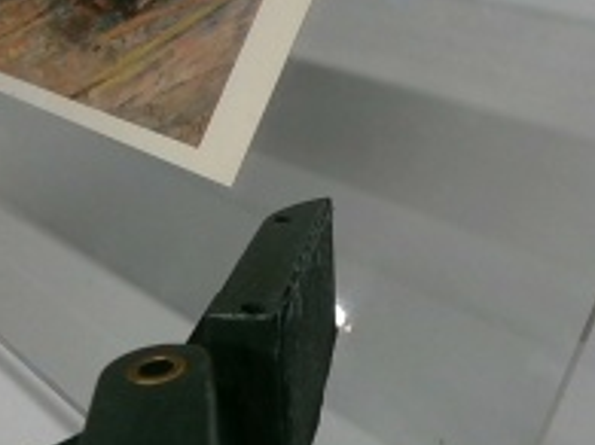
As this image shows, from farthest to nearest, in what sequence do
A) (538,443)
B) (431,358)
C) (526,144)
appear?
(526,144)
(431,358)
(538,443)

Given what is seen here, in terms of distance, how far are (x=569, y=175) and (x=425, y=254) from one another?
51 millimetres

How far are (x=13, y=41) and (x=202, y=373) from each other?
15.6 centimetres

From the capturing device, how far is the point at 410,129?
9.06 inches

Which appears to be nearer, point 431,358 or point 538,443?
point 538,443

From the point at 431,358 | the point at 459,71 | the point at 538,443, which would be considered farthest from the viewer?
the point at 459,71

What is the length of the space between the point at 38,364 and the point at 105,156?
0.089 meters

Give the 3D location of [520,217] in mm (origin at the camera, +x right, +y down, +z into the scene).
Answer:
(67, -1, 192)

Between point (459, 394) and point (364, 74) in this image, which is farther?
point (364, 74)

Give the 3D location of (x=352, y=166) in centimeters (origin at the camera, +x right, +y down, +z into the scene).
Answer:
(2.0, -2.0, 22.9)

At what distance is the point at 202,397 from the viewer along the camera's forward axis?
0.068 metres

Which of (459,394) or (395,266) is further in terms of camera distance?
(395,266)

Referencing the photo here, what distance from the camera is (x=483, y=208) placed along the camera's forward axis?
199mm

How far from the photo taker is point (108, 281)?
0.778ft

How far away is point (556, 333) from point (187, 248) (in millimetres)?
126

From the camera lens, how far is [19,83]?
190 millimetres

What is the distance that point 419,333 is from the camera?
0.597 ft

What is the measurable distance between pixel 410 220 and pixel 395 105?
5.4 cm

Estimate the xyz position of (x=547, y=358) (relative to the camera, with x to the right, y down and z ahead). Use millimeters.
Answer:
(64, 35, 163)

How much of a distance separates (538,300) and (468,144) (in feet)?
0.211

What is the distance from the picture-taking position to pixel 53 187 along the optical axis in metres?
0.280

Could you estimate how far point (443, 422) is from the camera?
165mm

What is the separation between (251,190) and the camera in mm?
240
